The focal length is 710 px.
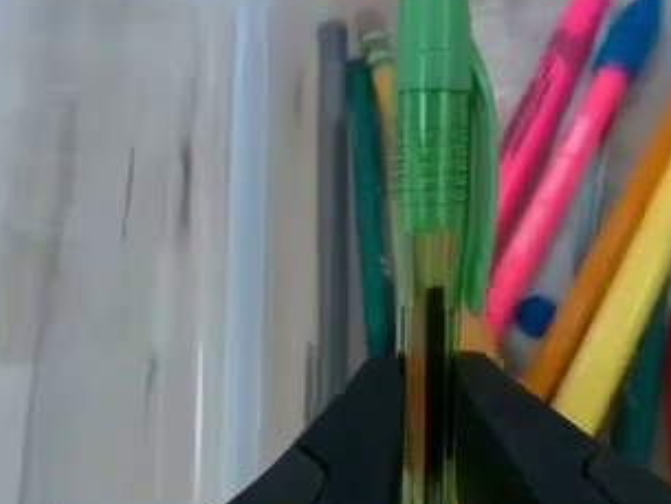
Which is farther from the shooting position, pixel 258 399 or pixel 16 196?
pixel 16 196

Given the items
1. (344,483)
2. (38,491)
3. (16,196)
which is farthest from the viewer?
(16,196)

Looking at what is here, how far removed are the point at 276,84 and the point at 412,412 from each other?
144mm

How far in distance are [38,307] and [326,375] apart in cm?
10.9

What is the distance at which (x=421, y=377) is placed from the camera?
0.094 meters

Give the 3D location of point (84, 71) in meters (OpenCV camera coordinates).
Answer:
(-0.085, -0.061, 0.248)

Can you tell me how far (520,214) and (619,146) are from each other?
0.094 ft

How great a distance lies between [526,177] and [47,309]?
0.158 metres

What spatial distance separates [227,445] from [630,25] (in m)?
0.151

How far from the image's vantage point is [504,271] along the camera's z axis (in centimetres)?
16.4

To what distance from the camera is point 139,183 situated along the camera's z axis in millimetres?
228

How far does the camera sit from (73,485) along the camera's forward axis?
0.217 meters

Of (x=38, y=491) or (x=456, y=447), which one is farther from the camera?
(x=38, y=491)

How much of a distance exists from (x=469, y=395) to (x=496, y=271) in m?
0.081

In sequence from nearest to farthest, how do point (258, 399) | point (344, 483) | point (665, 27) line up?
point (344, 483), point (665, 27), point (258, 399)

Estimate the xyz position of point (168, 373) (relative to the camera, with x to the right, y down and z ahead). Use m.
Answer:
(-0.049, 0.036, 0.211)

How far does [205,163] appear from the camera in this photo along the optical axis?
0.721 feet

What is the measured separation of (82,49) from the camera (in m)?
0.250

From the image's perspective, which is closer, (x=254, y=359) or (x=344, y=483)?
(x=344, y=483)

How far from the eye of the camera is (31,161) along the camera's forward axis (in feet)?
0.817

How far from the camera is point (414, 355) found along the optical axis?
95 mm

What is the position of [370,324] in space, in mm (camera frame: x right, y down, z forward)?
(9, 18, 178)

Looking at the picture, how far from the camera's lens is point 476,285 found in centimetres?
10.0
